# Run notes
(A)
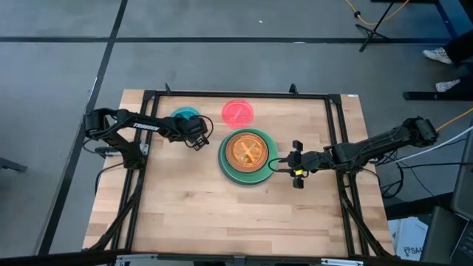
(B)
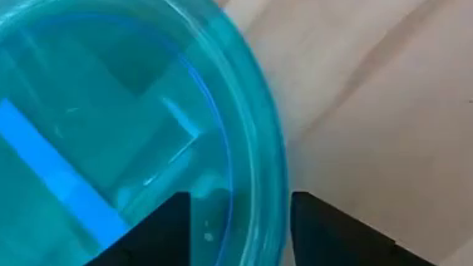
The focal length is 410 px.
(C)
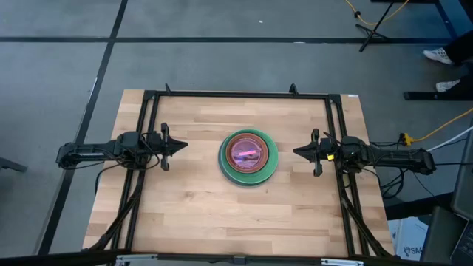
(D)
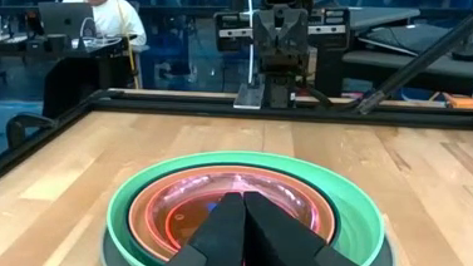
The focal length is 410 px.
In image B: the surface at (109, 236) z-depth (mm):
127
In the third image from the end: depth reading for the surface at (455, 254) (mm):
109
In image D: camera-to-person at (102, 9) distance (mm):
2261
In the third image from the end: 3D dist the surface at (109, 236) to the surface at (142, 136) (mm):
34
